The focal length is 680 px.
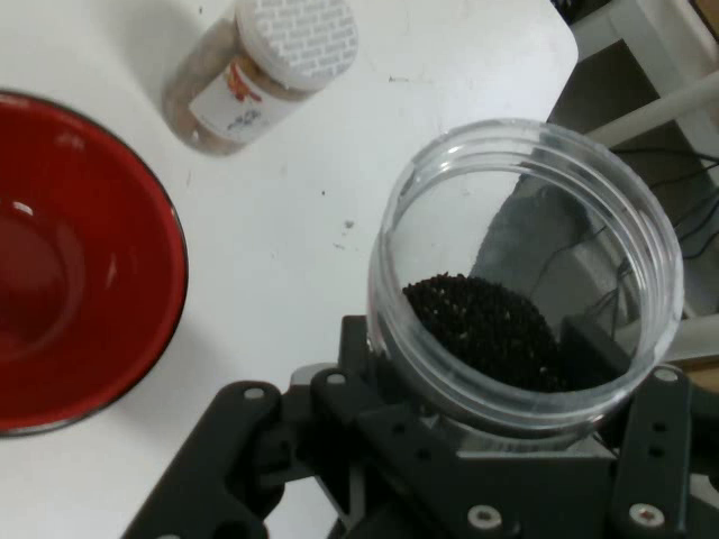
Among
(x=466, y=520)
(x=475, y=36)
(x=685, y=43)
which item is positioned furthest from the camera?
(x=685, y=43)

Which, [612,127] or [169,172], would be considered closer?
[169,172]

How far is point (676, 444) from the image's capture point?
0.116 m

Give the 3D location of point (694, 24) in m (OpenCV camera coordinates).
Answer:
(0.549, -0.403, 1.128)

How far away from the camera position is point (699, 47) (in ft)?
3.670

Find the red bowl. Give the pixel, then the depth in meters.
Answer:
(66, 280), 0.352 meters

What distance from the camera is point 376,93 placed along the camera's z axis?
1.756 ft

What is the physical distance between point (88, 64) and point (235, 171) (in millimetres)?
104

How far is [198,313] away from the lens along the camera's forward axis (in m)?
0.404

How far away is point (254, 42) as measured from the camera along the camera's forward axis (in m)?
0.334

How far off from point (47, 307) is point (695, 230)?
1.352 meters

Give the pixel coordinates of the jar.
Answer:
(529, 271)

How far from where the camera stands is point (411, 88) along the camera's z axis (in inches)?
22.06

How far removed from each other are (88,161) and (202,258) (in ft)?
0.322

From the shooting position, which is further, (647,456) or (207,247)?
(207,247)

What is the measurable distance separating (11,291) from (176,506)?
276 millimetres

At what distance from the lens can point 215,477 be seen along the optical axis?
4.37 inches

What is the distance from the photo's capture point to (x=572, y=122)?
128.9 cm

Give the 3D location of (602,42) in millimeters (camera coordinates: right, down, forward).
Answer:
(393, -369, 1115)
